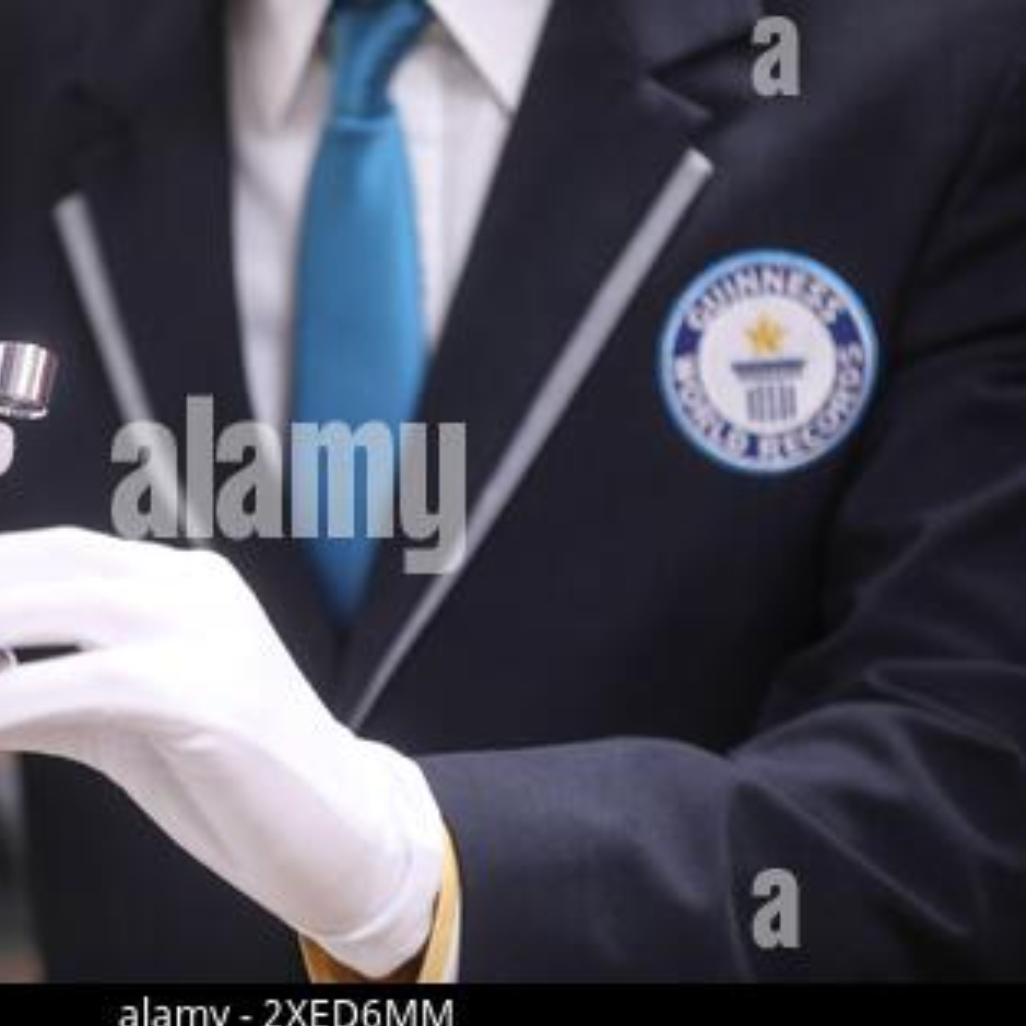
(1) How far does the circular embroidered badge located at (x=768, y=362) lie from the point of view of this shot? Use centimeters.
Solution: 142.2 cm.
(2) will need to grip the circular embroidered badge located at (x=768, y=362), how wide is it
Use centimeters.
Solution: 7.4 cm.
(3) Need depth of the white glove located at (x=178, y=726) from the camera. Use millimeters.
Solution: 1265 mm.
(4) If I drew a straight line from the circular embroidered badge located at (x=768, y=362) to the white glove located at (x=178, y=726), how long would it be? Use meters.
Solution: 0.274 m.
